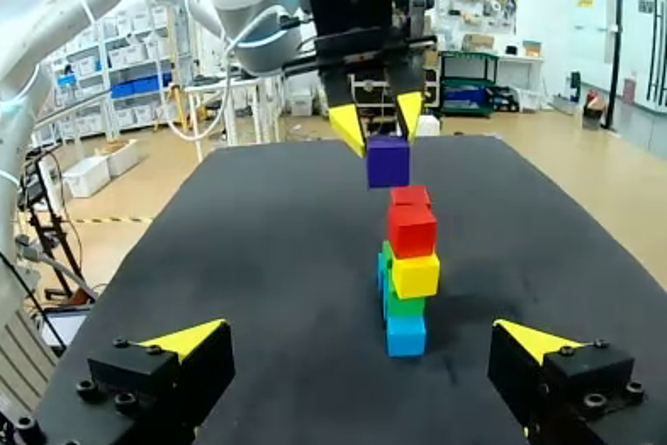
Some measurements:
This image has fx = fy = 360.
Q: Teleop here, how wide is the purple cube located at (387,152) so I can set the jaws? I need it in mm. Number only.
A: 29
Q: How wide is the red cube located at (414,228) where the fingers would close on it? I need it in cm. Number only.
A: 3.5
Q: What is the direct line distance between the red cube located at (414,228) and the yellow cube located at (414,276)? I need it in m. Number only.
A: 0.037
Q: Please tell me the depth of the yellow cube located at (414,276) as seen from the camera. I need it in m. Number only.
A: 0.263
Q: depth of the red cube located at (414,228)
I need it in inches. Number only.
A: 10.1
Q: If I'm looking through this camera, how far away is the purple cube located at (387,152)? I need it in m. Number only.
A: 0.243
